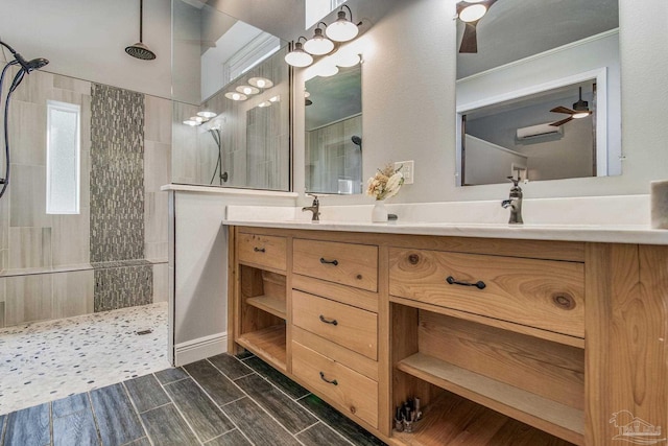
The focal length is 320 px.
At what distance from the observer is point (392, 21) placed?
177cm

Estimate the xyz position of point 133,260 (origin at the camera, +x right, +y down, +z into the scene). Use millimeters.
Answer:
(-2151, 402, 3416)

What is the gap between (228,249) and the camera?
7.14 ft

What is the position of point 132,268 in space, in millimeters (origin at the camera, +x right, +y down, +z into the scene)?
(-2037, 463, 3219)

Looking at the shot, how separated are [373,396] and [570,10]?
1626mm

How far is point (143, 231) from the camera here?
11.5 ft

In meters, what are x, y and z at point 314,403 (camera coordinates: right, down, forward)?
(-0.09, 0.87, 1.53)

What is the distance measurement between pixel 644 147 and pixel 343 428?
4.94ft

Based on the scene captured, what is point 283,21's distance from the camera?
2471 mm

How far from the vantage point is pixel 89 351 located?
218 centimetres

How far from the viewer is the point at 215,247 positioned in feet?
6.98

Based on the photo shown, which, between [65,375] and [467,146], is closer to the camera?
[467,146]

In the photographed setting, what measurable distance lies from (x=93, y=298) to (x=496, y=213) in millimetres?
3488

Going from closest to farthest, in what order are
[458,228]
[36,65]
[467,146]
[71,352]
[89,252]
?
[458,228] < [467,146] < [71,352] < [36,65] < [89,252]

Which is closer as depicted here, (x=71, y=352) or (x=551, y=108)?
(x=551, y=108)

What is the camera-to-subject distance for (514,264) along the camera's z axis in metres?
0.86

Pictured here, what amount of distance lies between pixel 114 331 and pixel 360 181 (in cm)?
232

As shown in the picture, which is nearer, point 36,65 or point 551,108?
point 551,108

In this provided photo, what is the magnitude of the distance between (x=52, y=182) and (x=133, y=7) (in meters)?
1.85

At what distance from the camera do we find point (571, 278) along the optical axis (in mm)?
767

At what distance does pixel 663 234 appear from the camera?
617 mm

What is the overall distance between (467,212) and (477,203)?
2.4 inches

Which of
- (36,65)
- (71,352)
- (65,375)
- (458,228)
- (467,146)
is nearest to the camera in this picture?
(458,228)
